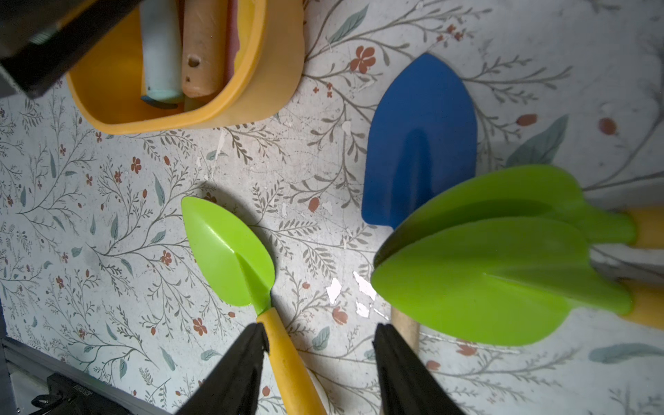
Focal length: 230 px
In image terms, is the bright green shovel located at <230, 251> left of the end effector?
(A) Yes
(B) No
(A)
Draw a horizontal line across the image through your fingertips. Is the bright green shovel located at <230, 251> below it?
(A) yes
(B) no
(B)
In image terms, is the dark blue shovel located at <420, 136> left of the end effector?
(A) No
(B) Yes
(A)
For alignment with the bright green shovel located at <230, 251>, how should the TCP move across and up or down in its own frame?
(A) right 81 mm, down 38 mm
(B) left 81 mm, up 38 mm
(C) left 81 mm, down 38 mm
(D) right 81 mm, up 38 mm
(C)
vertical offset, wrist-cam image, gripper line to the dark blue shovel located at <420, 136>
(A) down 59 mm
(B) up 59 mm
(B)
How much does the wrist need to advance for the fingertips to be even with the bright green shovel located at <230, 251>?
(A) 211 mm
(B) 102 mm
(B)
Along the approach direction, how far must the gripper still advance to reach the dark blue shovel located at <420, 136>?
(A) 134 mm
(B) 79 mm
(B)
